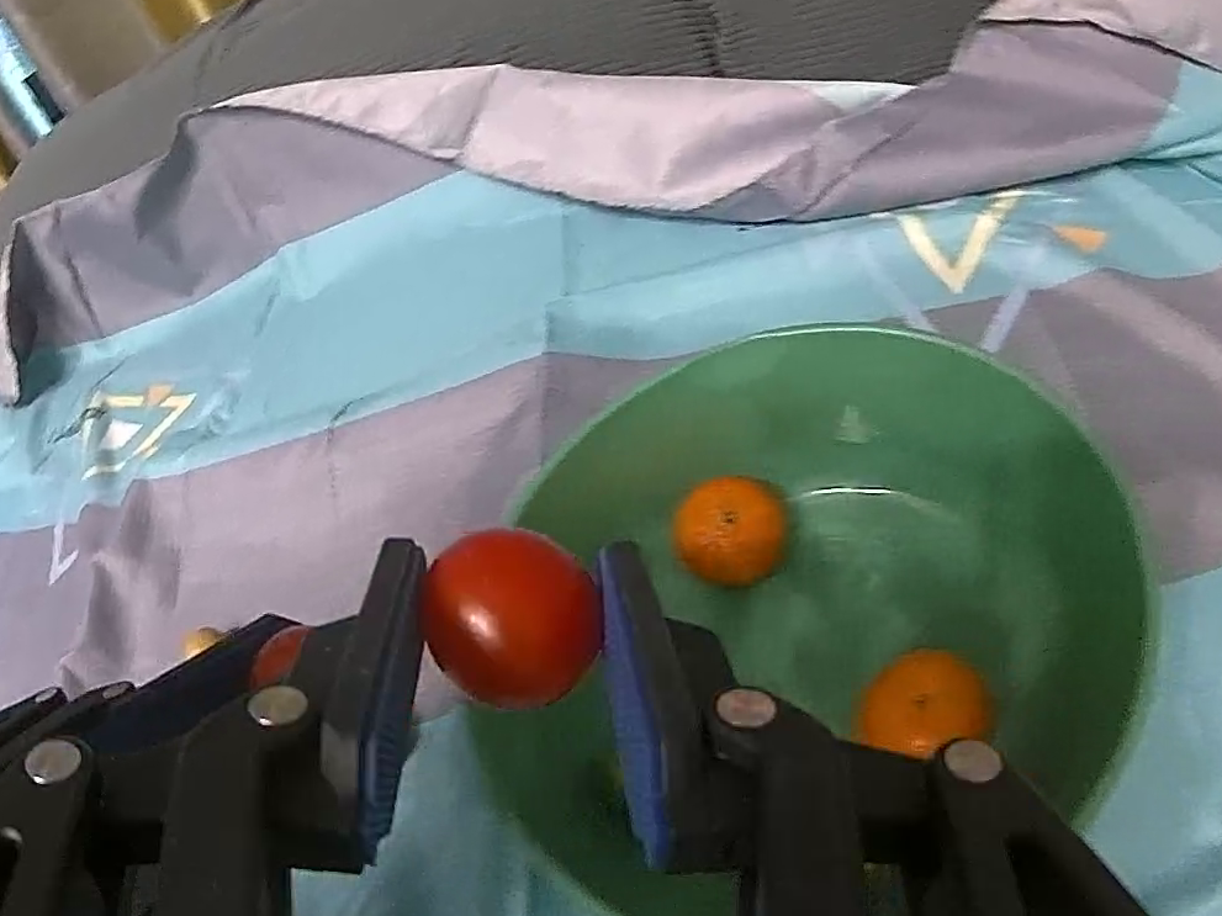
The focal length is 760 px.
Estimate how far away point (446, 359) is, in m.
0.45
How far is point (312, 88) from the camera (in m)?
0.52
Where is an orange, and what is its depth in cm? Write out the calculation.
Location: (731, 527)
Opposite edges: (729, 476), (729, 586)
Size in pixels = 586 - 476 = 110 px
True size: about 4.1 cm
Distance from the camera = focal length * true size / size in pixels = 760 * 4.1 / 110 = 28.3 cm
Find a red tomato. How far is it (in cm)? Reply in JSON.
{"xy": [512, 621], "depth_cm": 10.8}
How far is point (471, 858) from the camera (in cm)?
21.8
